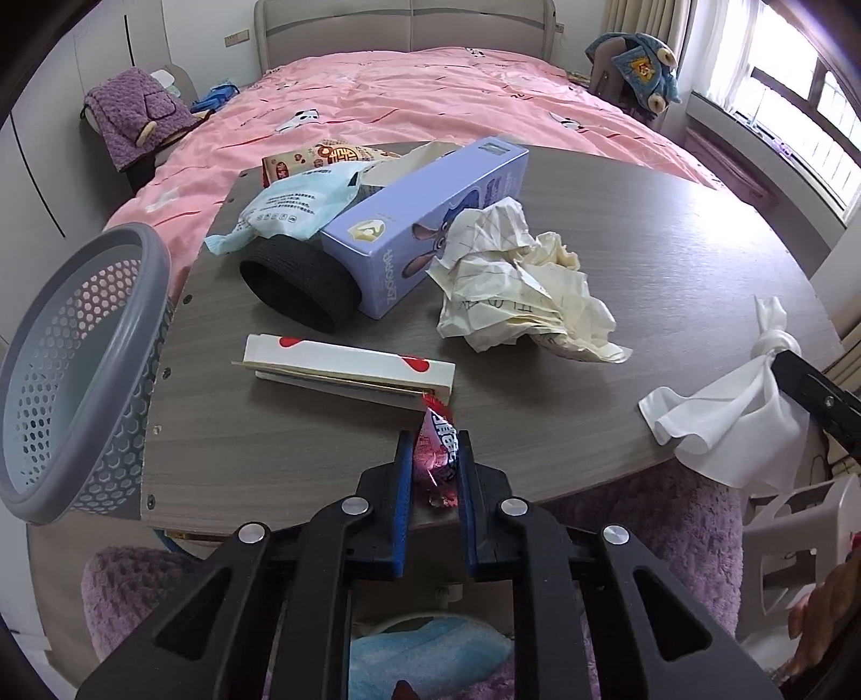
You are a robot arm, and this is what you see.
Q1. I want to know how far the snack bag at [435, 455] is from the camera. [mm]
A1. It's 108 millimeters away.

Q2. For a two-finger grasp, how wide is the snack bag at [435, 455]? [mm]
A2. I'd put it at 15 millimeters.

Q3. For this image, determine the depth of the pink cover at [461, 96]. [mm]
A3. I'd estimate 556 millimeters.

